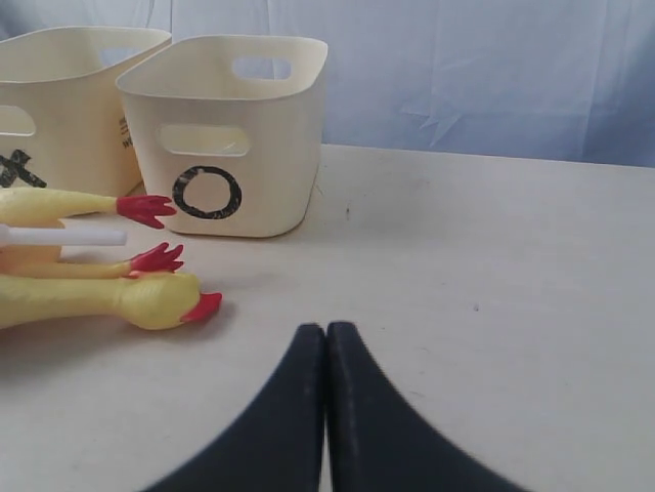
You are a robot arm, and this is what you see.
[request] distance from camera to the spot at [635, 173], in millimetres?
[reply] 621 millimetres
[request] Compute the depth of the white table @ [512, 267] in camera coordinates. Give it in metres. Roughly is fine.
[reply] 0.46 metres
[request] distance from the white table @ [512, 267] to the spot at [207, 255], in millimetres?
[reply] 279 millimetres
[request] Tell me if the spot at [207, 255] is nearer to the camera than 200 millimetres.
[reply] No
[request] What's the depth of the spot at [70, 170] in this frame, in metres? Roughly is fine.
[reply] 0.50 metres
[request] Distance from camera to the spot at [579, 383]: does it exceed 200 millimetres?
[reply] Yes
